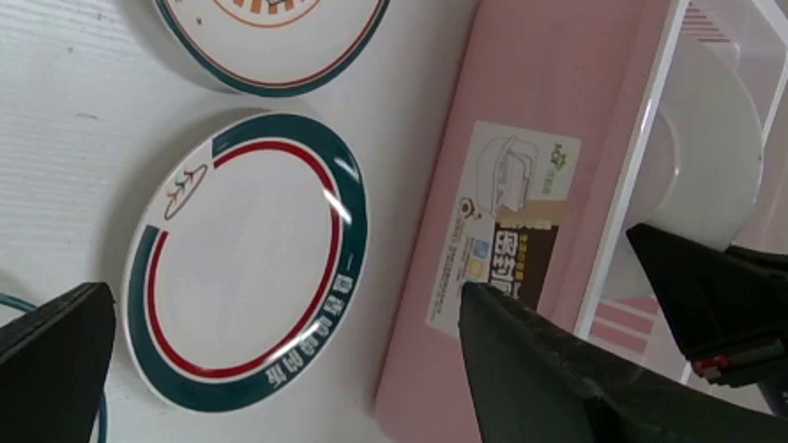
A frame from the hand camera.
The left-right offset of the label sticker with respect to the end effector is 13.9 centimeters to the right.
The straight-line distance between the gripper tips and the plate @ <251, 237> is 24.7 centimeters.
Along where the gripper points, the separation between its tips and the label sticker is 21.2 centimeters.
